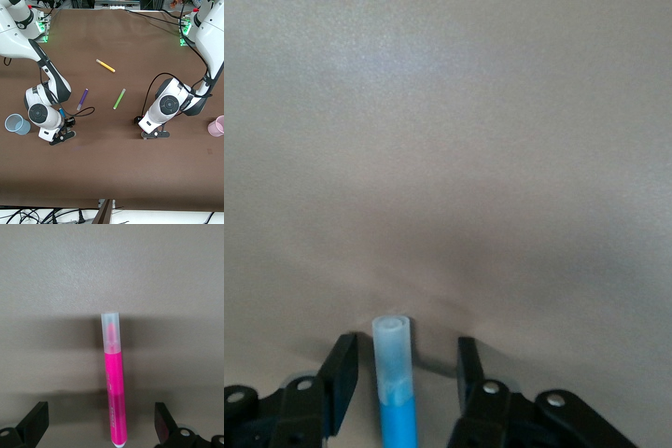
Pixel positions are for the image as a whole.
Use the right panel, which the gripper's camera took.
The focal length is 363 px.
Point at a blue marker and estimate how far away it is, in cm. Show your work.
Location: (394, 392)
Endpoints: (377, 383), (412, 381)
Size in pixels = √((412 − 377)² + (383 − 381)²) = 35 px
Actual size ≈ 1.5 cm
Depth = focal length × actual size / size in pixels = 363 × 1.5 / 35 = 15.6 cm
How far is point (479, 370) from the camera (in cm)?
12.8
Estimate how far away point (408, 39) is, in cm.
13.2
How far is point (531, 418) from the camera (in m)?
0.11
